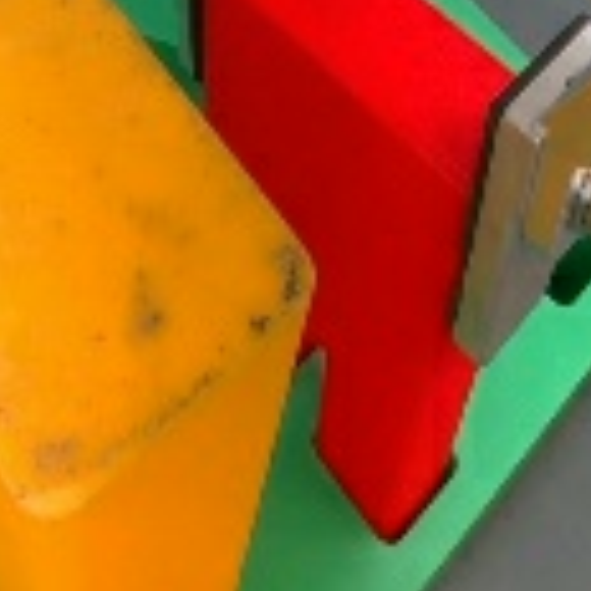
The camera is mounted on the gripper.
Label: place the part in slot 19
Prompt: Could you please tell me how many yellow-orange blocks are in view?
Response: There is one yellow-orange block in view.

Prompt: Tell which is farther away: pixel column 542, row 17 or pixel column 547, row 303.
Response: pixel column 542, row 17

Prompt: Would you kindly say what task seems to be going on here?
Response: It looks as though a gripper is handling or lining up a part, though the exact task isn't clear.

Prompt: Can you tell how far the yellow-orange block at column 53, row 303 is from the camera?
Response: around 2.7 inches

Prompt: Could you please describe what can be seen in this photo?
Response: A scuffed yellow-orange block with rounded corners fills the left side, next to a bright red piece that narrows to a pointed tip. A metal part with a bolt is at the right edge, and there are green and grey areas behind them.

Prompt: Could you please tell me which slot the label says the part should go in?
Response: The label says the part should go in slot 19.

